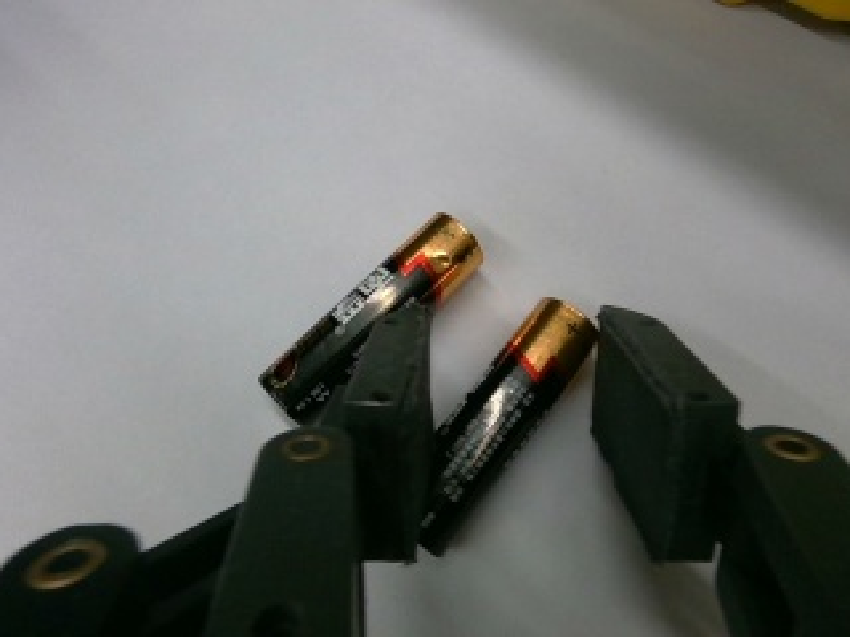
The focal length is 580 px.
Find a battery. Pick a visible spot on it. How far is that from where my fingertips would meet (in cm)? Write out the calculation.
Where the fingertips would meet: pixel (512, 351), depth ~ 11.2 cm
Battery: pixel (434, 261), depth ~ 11.2 cm
Forward = object depth - fingertip depth = 11.2 - 11.2 = 0.0 cm
Right of the fingertips ~ -1.5 cm
Down from the fingertips ~ -1.7 cm
Total distance = sqrt(forward**2 + right**2 + down**2) = sqrt(0.0**2 + (-1.5)**2 + (-1.7)**2) = 2.3 cm
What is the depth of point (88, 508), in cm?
10.7
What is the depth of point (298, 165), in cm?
13.8
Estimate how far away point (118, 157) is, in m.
0.143
